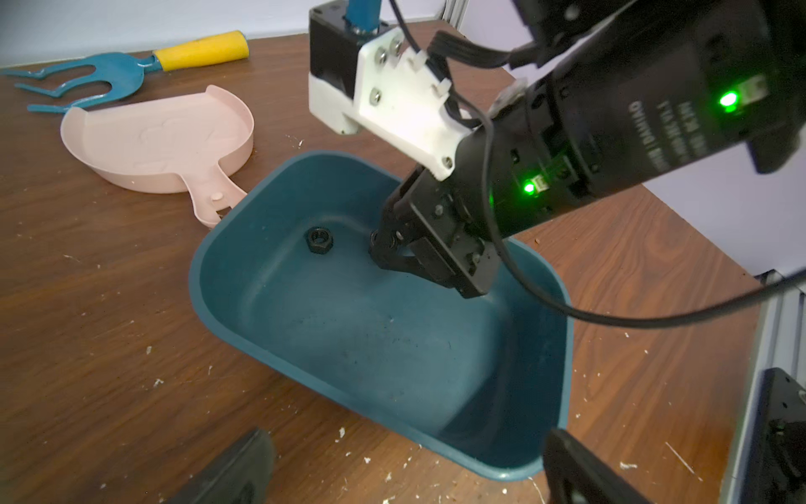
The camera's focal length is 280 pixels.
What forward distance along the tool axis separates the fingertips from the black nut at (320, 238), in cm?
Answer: Still 18.4 centimeters.
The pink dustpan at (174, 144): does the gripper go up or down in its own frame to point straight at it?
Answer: It's up in the gripper's frame.
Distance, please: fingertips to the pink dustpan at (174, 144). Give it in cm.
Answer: Looks like 33.6 centimeters.
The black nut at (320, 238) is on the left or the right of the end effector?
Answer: It's left for the black nut at (320, 238).
